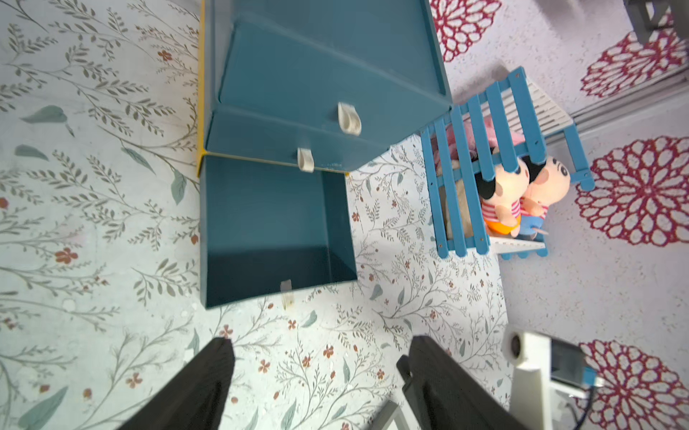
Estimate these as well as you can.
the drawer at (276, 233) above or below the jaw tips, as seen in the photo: Above
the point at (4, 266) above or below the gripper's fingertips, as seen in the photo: Above
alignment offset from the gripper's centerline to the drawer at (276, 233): Left by 0.070 metres and down by 0.086 metres
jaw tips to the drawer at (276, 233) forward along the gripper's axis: 0.221 metres
